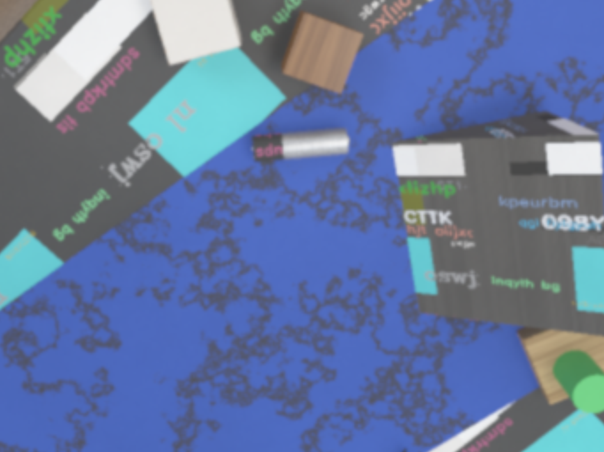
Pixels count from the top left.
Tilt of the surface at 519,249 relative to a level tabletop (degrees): 36°
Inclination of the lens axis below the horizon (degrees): 70°
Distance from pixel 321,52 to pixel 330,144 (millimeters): 52 millimetres
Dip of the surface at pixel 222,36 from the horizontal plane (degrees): 0°
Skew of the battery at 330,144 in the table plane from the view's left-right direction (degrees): 4°
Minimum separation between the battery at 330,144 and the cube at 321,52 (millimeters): 22 millimetres
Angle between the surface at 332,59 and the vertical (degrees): 90°
